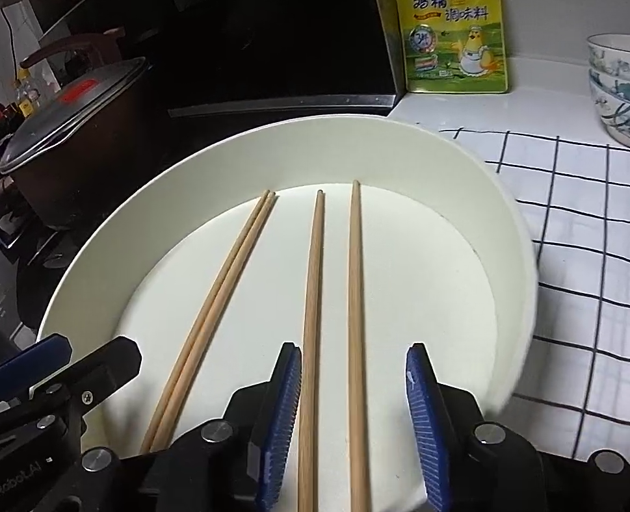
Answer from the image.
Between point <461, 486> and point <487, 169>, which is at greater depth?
Point <487, 169>.

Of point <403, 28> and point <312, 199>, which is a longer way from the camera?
Point <403, 28>.

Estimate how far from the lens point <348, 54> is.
Around 43.5 cm.

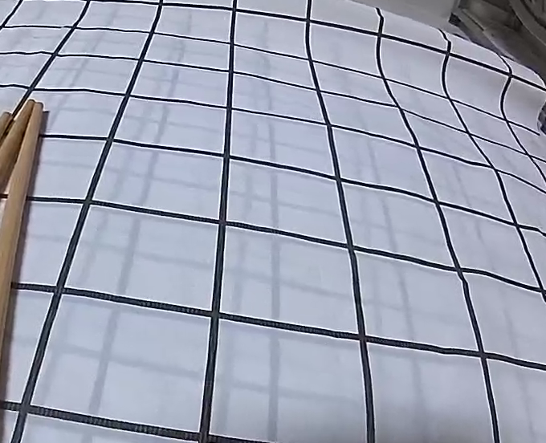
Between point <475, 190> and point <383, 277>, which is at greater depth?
Point <475, 190>.

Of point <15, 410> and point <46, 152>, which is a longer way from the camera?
Point <46, 152>.

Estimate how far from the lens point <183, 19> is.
Around 29.4 cm.

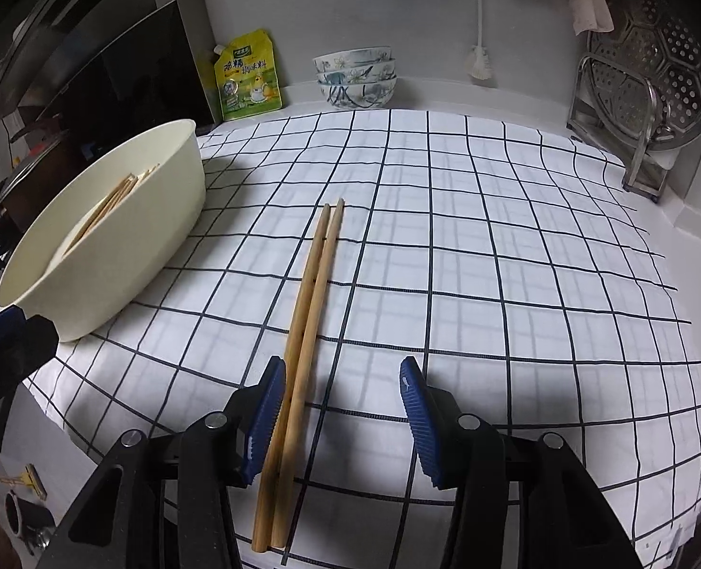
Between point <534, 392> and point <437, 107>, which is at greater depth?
Point <437, 107>.

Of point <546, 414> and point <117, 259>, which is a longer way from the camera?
Point <117, 259>.

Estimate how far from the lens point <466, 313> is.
Around 16.1 cm.

